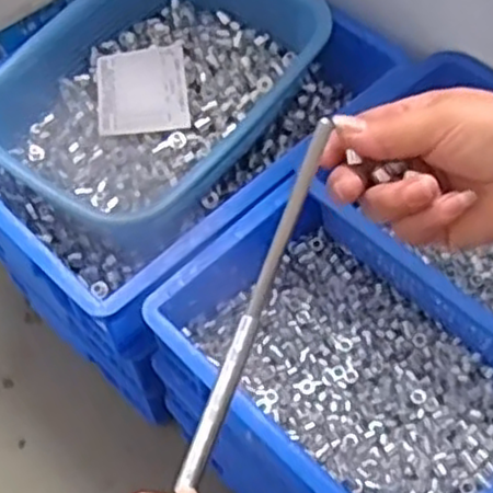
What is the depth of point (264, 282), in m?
0.391
